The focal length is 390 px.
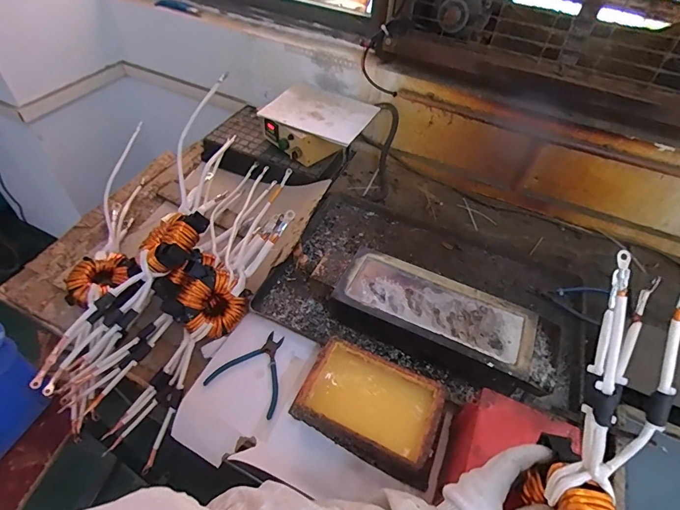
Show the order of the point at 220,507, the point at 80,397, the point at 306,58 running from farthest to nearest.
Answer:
1. the point at 306,58
2. the point at 80,397
3. the point at 220,507

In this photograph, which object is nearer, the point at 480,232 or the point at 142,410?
the point at 142,410

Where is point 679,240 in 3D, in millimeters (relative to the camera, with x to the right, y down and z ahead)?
(801, -34, 925)

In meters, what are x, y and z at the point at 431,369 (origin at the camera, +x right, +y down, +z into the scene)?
(0.160, 0.200, 0.687)

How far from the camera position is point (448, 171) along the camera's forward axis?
43.13 inches

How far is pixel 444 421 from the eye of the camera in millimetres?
628

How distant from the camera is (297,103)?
101.3 centimetres

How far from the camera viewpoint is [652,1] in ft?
3.067

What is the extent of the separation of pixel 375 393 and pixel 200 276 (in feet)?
1.181

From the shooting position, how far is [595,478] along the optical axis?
1.205 ft

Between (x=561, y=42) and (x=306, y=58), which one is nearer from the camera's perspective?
(x=561, y=42)

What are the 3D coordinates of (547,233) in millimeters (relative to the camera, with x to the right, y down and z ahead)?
(523, -54, 987)

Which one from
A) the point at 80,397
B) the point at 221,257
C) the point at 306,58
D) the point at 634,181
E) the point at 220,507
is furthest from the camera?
the point at 306,58

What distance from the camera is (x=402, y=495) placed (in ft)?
1.374

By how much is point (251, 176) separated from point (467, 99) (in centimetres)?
56.2

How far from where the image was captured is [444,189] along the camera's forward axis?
3.442ft

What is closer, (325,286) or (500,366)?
(500,366)

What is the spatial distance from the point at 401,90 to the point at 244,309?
2.181 feet

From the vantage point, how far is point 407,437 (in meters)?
0.578

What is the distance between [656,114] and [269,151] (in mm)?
866

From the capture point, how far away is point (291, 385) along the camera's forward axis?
2.170ft

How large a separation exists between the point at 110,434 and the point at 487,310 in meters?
0.658

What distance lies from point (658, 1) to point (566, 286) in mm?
740
